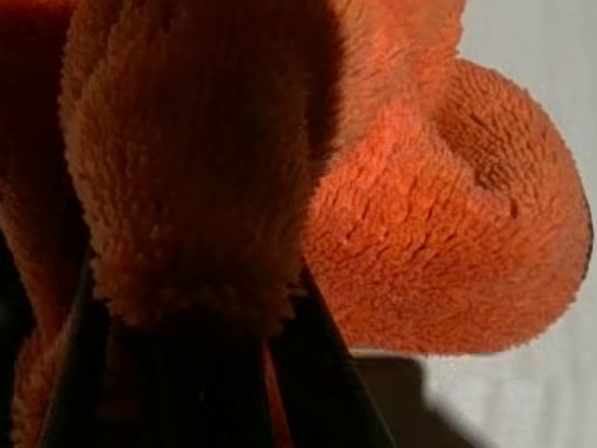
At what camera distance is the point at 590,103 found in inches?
7.41

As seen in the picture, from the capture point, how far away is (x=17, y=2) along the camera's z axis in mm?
123

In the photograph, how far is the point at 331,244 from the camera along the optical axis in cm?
14.1

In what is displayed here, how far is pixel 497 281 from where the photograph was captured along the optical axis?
0.149 m

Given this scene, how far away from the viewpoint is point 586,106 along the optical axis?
0.188 metres

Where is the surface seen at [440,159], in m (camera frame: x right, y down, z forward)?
(0.020, -0.010, 0.144)

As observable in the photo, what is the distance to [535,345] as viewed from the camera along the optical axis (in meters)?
0.188

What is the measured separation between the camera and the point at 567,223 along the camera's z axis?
0.152 metres

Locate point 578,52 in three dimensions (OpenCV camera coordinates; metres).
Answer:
(0.051, -0.033, 0.187)

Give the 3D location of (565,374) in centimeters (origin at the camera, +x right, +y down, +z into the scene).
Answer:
(5.0, 3.0, 19.0)

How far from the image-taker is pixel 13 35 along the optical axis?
12.4 cm

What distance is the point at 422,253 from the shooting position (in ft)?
0.473
